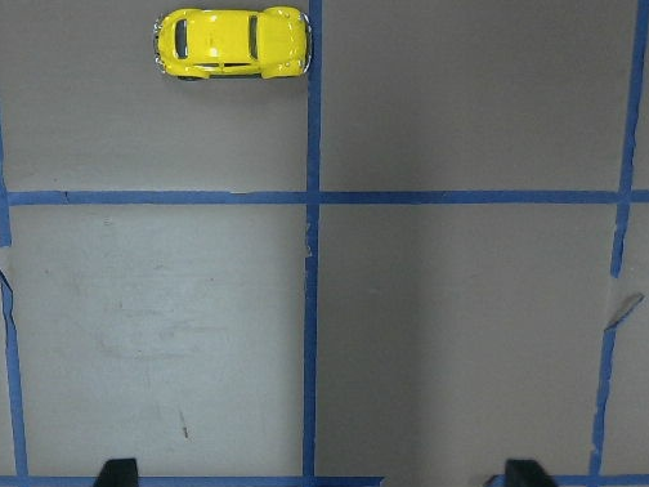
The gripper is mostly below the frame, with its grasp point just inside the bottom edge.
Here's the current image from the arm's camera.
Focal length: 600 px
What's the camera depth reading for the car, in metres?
0.418

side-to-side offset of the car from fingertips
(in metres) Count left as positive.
0.060

